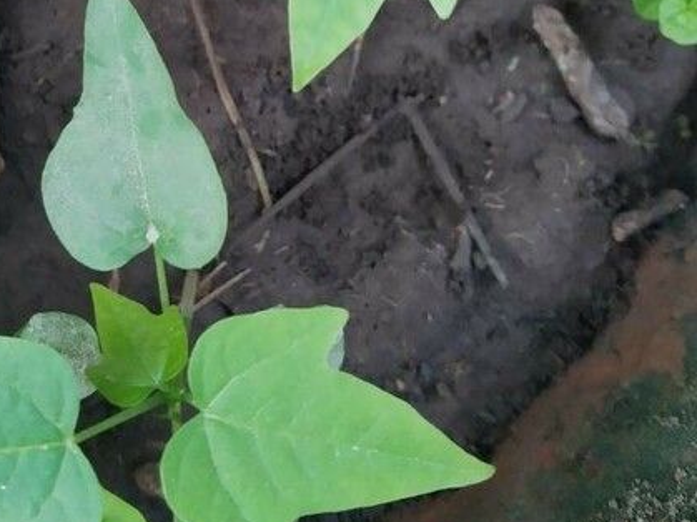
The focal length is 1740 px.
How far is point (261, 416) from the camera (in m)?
0.30
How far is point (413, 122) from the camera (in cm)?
40.5
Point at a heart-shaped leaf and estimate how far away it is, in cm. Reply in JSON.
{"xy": [132, 153], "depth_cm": 33.2}
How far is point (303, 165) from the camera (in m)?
0.40
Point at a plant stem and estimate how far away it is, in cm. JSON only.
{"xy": [120, 418], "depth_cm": 33.4}
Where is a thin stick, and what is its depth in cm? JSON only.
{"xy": [217, 68], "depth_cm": 40.1}
